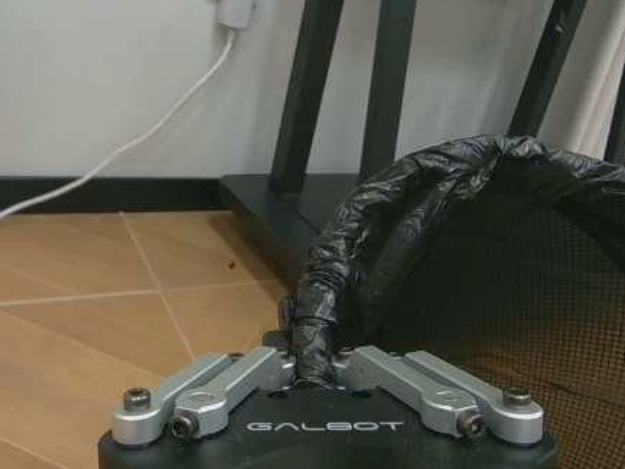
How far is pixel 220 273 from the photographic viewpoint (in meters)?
0.812

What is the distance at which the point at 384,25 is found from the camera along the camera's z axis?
25.87 inches

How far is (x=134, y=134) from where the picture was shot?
2.844 ft

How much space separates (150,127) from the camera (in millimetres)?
874

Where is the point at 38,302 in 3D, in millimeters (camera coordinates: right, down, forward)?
(-327, 81, 663)

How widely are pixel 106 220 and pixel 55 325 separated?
27.7cm

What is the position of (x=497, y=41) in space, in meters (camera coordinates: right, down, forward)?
(0.366, -0.386, 1.139)

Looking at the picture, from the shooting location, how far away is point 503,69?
1.182 metres

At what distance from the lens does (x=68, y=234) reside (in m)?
0.812

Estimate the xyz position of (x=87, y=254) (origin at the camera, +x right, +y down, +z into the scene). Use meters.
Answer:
(-0.314, 0.028, 0.778)

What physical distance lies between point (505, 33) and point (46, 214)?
920 mm

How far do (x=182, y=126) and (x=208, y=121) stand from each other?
0.044 metres

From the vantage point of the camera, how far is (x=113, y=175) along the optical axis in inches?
34.74

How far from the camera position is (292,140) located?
852mm

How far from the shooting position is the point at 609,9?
108.6 centimetres

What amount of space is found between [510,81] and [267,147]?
0.565 meters

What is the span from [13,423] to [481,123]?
104.0 cm

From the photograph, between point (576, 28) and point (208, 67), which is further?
point (576, 28)

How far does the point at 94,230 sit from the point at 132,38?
0.289 m

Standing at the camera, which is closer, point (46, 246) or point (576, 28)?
point (46, 246)

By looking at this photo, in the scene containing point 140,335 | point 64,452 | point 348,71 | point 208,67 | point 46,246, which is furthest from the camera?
point 348,71

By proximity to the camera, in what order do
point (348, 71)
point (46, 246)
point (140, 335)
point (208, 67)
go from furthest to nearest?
point (348, 71) → point (208, 67) → point (46, 246) → point (140, 335)

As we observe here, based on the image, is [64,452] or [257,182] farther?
[257,182]
